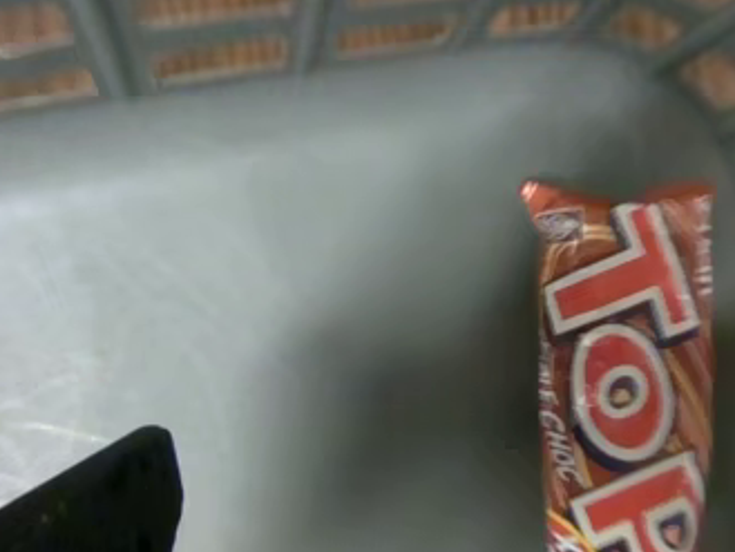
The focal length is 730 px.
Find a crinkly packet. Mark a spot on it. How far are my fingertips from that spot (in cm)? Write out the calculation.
Where the fingertips would meet: at (464, 470), depth ≈ 9.5 cm
Crinkly packet: at (624, 280), depth ≈ 16.9 cm
Ahead = object depth - fingertip depth = 16.9 - 9.5 = 7.4 cm
Right of the fingertips ≈ 3.6 cm
Down from the fingertips ≈ -1.8 cm
Straight-line distance = √(ahead² + right² + down²) = √(7.4² + 3.6² + (-1.8)²) = 8.4 cm
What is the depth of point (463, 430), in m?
0.172
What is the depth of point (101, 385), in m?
0.148
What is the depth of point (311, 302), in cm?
16.5
